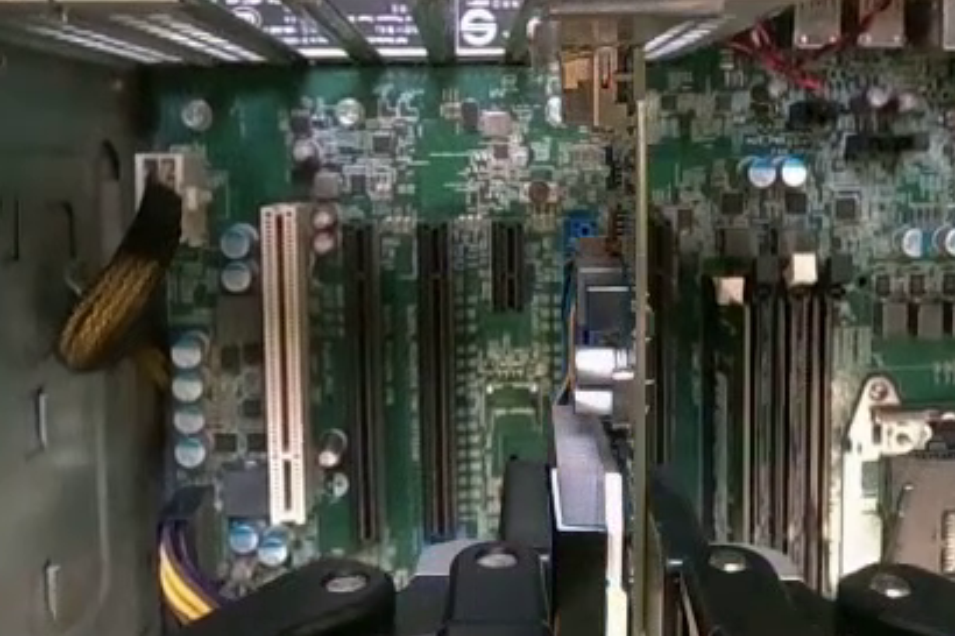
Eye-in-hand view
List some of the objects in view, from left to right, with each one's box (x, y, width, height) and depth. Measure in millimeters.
- black cable bundle: [56, 179, 126, 194], 187 mm
- yellow wire: [158, 554, 54, 68], 225 mm
- white expansion slot: [261, 205, 49, 319], 243 mm
- black memory slot: [342, 224, 42, 321], 255 mm
- black memory slot: [417, 224, 40, 316], 251 mm
- black memory slot: [489, 221, 37, 91], 251 mm
- black memory slot: [648, 217, 30, 249], 258 mm
- black memory slot: [699, 277, 25, 256], 262 mm

